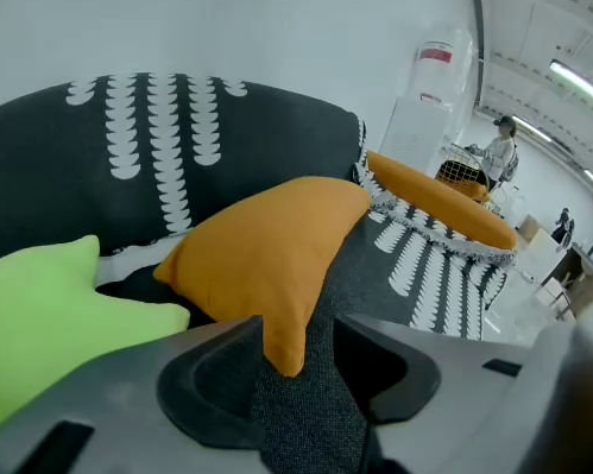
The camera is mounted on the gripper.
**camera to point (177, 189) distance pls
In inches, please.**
10.3 in

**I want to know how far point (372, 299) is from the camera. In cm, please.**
26.4 cm

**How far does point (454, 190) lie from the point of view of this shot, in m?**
0.448 m

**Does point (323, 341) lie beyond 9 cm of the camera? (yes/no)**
yes

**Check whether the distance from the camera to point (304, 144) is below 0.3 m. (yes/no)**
no

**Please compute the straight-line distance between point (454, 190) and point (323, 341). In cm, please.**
58.9 cm

